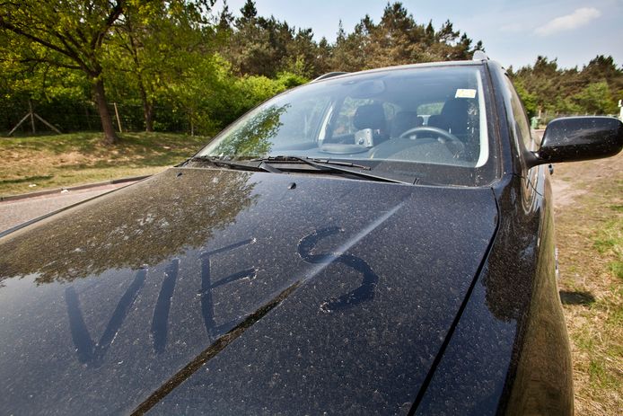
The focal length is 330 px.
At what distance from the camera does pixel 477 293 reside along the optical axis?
30.0 inches

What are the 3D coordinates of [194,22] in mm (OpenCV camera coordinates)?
(-4606, -7306, 12969)

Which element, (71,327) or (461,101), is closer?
(71,327)

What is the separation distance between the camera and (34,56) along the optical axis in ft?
39.8

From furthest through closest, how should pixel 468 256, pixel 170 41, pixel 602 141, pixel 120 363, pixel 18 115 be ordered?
pixel 18 115 → pixel 170 41 → pixel 602 141 → pixel 468 256 → pixel 120 363

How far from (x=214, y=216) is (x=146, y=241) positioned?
0.77 feet

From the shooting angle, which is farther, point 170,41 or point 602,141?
point 170,41

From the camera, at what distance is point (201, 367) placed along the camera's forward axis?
62 cm

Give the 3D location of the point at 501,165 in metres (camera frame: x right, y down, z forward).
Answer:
(0.71, -0.16, 1.23)

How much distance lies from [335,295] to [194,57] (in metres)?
14.6

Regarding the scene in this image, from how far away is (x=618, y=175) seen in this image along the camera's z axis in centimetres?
704

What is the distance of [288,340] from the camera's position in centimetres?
67

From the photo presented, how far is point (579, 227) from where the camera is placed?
3898mm

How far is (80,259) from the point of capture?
106cm

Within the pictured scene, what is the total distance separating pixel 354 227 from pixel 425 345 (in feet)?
1.41

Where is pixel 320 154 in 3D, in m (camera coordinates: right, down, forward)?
(0.05, -0.27, 1.66)

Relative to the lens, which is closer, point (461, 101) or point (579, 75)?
point (461, 101)

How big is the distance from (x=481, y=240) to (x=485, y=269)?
113 mm

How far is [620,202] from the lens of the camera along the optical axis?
4.82m

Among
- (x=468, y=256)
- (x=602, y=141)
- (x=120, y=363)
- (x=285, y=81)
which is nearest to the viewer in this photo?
(x=120, y=363)

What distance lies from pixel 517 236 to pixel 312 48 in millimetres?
49081

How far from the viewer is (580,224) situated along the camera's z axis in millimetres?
4047

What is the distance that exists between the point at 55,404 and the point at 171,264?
0.41 meters
